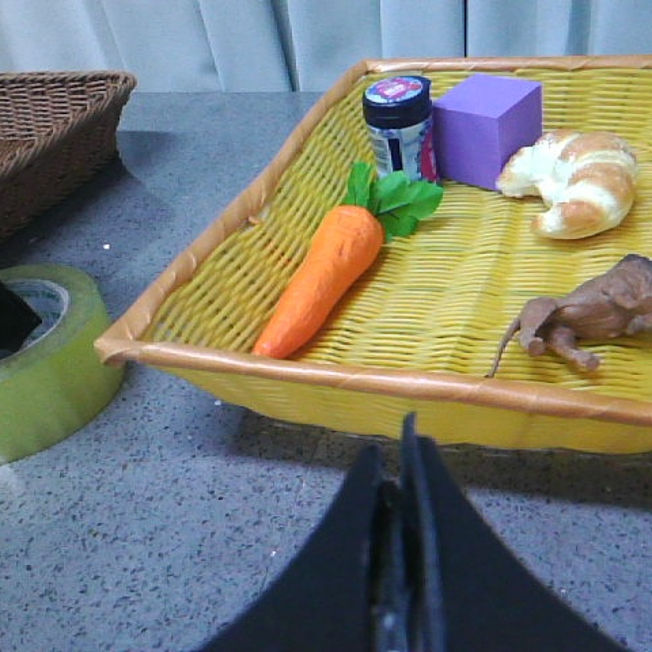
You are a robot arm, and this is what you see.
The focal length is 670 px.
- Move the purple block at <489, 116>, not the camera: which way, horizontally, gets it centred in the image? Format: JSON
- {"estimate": "left"}
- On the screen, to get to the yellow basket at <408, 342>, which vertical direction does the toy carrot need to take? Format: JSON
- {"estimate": "down"}
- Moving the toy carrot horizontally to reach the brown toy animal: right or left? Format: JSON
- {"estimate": "right"}
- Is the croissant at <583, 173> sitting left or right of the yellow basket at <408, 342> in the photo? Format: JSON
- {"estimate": "right"}
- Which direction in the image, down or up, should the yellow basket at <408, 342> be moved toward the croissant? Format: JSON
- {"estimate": "up"}
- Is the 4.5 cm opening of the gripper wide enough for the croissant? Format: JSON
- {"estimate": false}
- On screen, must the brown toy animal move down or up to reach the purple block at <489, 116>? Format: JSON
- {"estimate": "up"}
